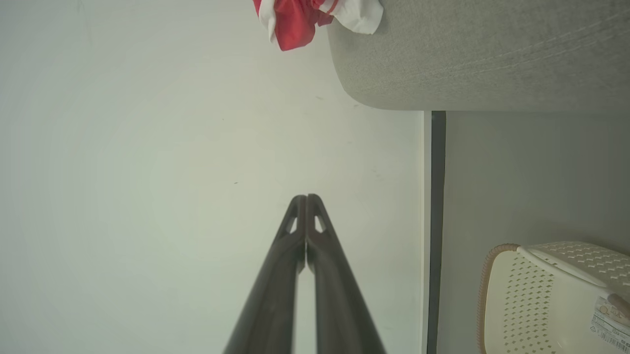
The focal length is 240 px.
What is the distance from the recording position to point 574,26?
4.03 inches

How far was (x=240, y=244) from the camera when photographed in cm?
65.2

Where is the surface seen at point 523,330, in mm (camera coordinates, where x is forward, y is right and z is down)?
(443, 396, 259)

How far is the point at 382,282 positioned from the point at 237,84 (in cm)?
68.7

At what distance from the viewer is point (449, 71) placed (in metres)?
0.181

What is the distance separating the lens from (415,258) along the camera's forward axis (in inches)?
29.54

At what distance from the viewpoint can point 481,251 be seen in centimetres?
56.7

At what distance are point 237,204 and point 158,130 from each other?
0.811 feet

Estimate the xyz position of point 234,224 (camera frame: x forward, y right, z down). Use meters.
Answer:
(0.634, -0.216, 0.078)

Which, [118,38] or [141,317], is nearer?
[118,38]

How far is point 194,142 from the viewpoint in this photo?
566mm

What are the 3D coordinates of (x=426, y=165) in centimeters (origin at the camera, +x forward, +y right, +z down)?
(67.2, 30.8, -8.2)

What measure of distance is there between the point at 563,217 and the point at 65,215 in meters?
1.047

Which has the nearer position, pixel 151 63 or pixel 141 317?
pixel 151 63

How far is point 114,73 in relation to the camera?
0.503m

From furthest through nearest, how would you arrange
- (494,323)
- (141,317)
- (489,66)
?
(141,317) → (494,323) → (489,66)

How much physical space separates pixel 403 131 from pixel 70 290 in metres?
0.992

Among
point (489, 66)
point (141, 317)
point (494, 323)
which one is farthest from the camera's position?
point (141, 317)

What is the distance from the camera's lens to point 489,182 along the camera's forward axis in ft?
1.711

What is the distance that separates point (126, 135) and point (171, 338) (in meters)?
0.583

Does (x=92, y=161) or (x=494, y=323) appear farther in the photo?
(x=92, y=161)

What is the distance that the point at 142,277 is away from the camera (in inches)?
25.10

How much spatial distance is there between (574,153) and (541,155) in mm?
52
